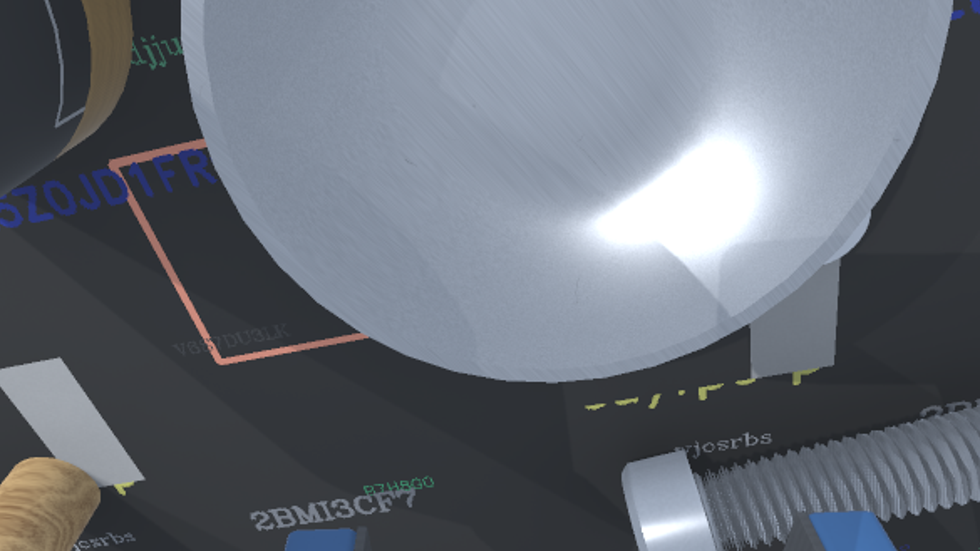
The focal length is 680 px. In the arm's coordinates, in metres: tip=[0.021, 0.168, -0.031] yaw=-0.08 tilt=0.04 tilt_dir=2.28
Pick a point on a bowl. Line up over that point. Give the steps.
Bowl: at (560, 104)
Where the gripper would land: (553, 351)
Error right in the image ≈ -0.001 m
Error up in the image ≈ 0.057 m
Image right, in the arm's axes = (cos(yaw), sin(yaw)) = (cos(-0.08), sin(-0.08)) = (0.997, -0.080)
Image up, in the arm's axes = (-sin(yaw), cos(yaw)) = (0.080, 0.997)
Move = error right × image right + error up × image up = -0.001 × (0.997, -0.080) + 0.057 × (0.080, 0.997) = (0.004, 0.057) m
Target = tip + move = (0.021, 0.168) + (0.004, 0.057) = (0.025, 0.225) m
Length of the move = √(0.004² + 0.057²) = 0.057 m
Lined up to begin with (within 0.02 m)? 0.057 ≥ 0.02, so no
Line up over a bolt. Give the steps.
Bolt: at (814, 483)
Where the gripper would land: (553, 351)
Error right in the image ≈ 0.057 m
Error up in the image ≈ -0.024 m
Image right, in the arm's axes = (cos(yaw), sin(yaw)) = (cos(-0.08), sin(-0.08)) = (0.997, -0.080)
Image up, in the arm's axes = (-sin(yaw), cos(yaw)) = (0.080, 0.997)
Move = error right × image right + error up × image up = 0.057 × (0.997, -0.080) + (-0.024) × (0.080, 0.997) = (0.055, -0.028) m
Target = tip + move = (0.021, 0.168) + (0.055, -0.028) = (0.076, 0.140) m
Length of the move = √(0.055² + (-0.028)²) = 0.062 m
Lined up to begin with (within 0.02 m)? 0.062 ≥ 0.02, so no
